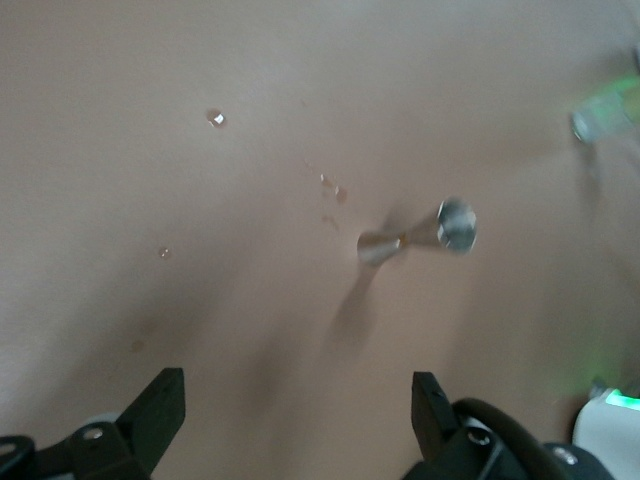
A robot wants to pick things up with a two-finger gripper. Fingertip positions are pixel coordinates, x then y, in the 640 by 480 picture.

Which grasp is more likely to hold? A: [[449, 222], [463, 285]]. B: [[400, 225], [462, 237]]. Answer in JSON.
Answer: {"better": "B", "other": "finger_hits_object"}

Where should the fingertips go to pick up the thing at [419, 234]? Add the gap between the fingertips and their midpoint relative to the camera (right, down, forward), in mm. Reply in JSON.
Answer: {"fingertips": [[422, 197], [444, 269]], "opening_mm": 68, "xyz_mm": [101, -10, 354]}

